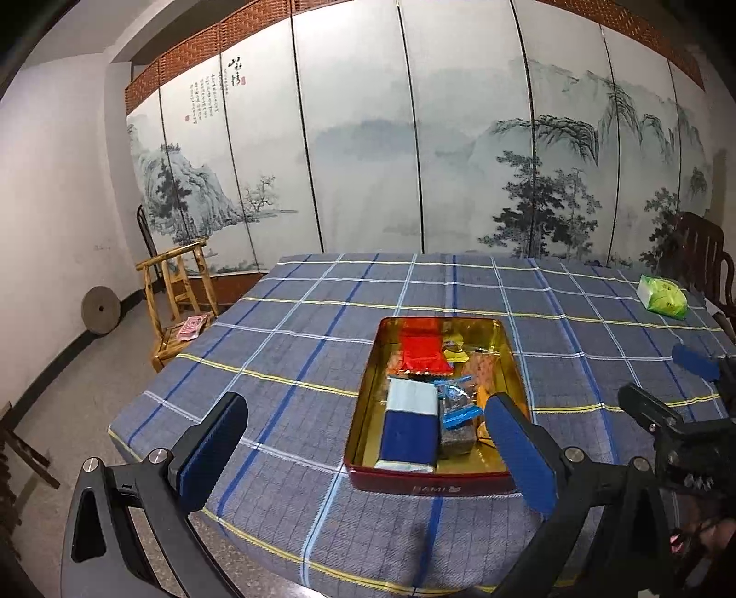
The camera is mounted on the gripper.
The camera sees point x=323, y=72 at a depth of 90.3 cm.
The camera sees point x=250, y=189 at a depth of 134.4 cm.
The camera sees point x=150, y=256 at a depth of 234.2 cm.
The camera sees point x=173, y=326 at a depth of 120.9 cm.
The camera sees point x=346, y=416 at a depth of 32.5 cm.
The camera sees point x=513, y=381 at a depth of 29.5 cm.
